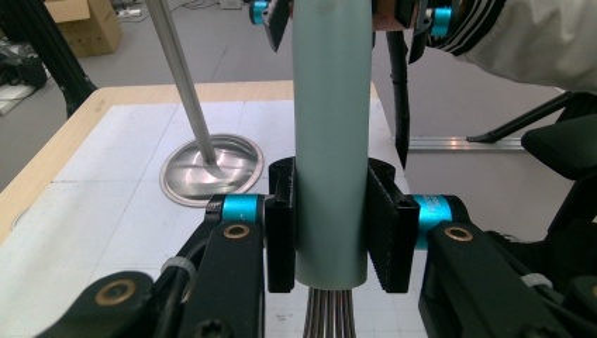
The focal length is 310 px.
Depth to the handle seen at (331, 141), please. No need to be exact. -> about 3 in
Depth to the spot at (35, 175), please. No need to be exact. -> about 19 in
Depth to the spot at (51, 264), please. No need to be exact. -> about 14 in
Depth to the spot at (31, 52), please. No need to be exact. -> about 75 in
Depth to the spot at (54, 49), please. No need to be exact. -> about 44 in
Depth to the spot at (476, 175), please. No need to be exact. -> about 48 in
